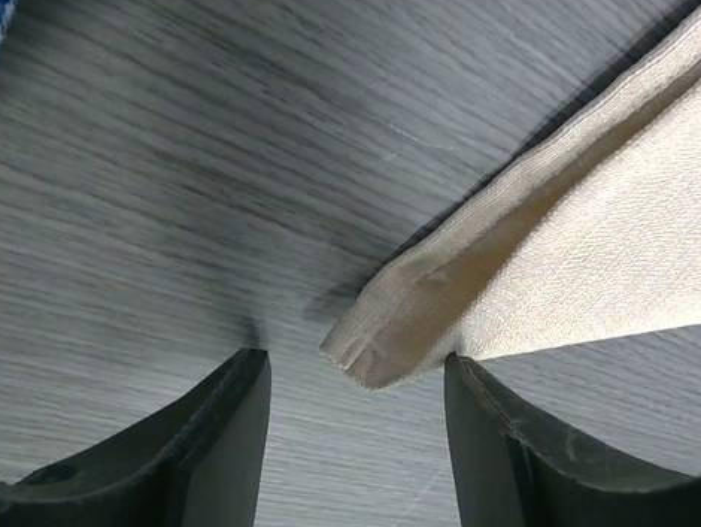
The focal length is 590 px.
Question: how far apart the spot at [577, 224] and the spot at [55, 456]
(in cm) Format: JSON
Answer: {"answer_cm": 15.0}

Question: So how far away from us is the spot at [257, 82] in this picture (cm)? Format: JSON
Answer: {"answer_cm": 11.8}

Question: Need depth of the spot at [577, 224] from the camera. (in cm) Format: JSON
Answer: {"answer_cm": 14.0}

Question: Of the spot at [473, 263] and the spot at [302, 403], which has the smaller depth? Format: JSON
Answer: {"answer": "spot at [473, 263]"}

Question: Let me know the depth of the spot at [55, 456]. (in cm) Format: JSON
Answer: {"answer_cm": 15.9}

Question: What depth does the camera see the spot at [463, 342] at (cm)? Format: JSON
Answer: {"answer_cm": 14.6}

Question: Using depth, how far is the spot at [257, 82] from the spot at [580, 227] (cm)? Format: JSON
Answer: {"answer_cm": 8.2}

